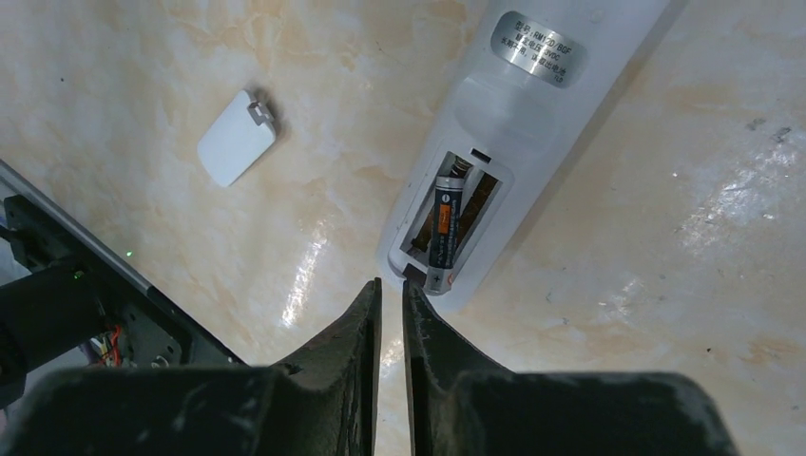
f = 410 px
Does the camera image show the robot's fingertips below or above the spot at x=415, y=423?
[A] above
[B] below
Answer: A
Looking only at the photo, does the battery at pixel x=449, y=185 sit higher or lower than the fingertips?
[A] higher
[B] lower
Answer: A
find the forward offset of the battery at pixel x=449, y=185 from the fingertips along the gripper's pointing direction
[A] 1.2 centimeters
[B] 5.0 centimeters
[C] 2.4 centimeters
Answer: C
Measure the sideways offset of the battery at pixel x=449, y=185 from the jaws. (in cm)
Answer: right by 2.0 centimeters
